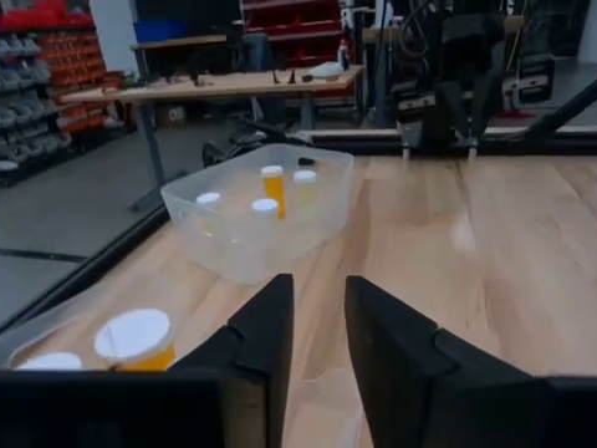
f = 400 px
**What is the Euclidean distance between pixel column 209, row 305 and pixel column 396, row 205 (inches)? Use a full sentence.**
The actual distance between pixel column 209, row 305 and pixel column 396, row 205 is close to 11.6 inches.

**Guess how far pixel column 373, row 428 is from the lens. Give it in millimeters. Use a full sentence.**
From the lens, pixel column 373, row 428 is about 85 millimeters away.

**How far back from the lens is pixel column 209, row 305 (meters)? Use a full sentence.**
In camera coordinates, pixel column 209, row 305 has a depth of 0.373 meters.

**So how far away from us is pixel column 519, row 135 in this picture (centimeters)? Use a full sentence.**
Along the camera's viewing axis, pixel column 519, row 135 is 70.1 centimeters out.

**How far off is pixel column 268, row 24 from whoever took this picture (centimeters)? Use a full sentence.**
Pixel column 268, row 24 appears at a camera distance of 362.6 centimeters.

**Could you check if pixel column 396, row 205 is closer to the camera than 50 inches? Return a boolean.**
true

